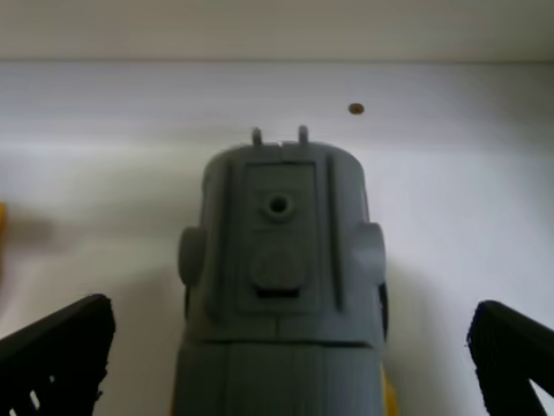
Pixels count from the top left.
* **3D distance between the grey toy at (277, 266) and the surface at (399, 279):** 0.087 meters
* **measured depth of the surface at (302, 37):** 0.192 meters
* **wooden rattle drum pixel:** can't see any wooden rattle drum
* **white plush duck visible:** no
